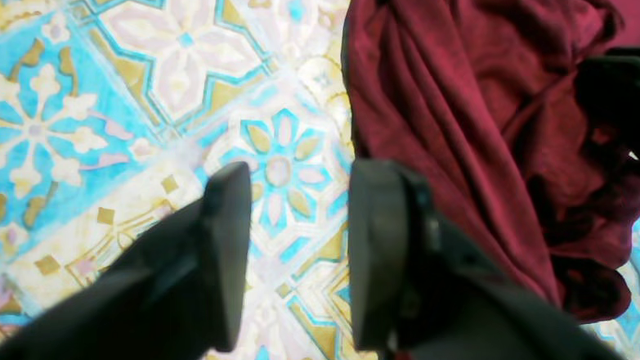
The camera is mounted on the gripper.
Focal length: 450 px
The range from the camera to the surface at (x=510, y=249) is 274 millimeters.
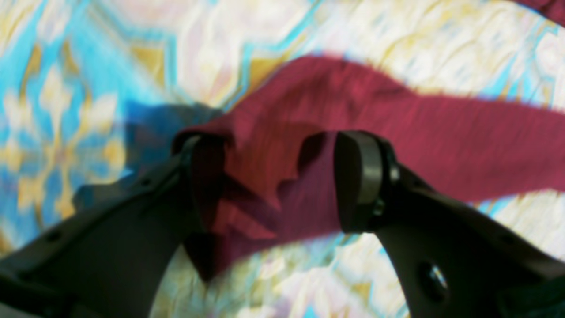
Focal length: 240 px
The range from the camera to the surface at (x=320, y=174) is 120 millimeters.
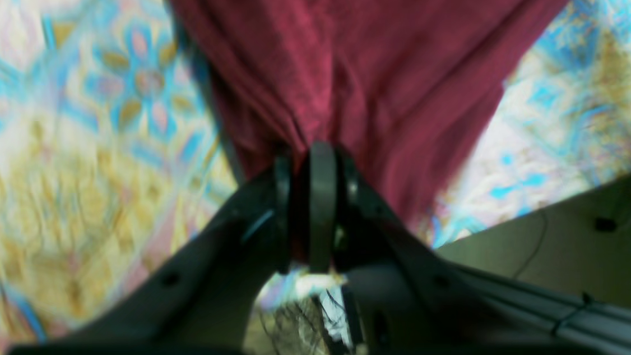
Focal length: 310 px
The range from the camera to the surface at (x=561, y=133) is 266 millimeters.
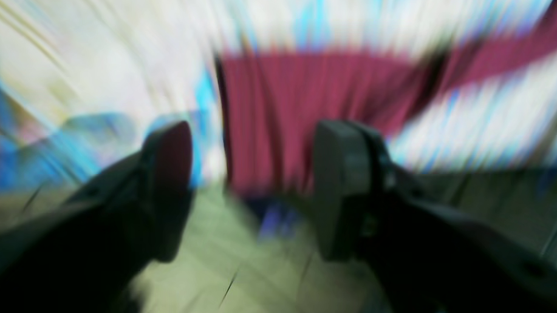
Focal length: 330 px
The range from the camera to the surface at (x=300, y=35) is 191 millimeters.
